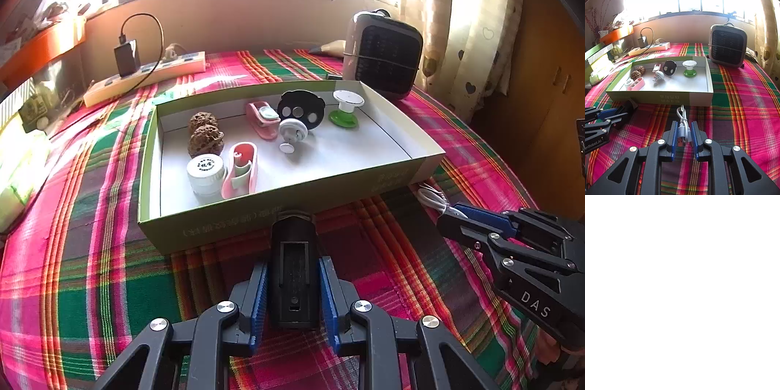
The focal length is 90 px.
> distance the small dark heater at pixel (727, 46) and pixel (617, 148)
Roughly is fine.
35 centimetres
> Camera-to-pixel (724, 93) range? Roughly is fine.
18 centimetres
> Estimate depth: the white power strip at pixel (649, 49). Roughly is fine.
42 centimetres
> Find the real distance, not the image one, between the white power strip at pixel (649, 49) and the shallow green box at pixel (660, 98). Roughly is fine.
39 centimetres
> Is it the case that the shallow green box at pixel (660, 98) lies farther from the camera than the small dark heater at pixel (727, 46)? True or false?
False
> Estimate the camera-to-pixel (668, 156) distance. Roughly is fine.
6 centimetres
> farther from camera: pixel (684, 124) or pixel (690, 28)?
Pixel (690, 28)
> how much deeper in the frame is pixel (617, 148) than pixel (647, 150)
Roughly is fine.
4 centimetres
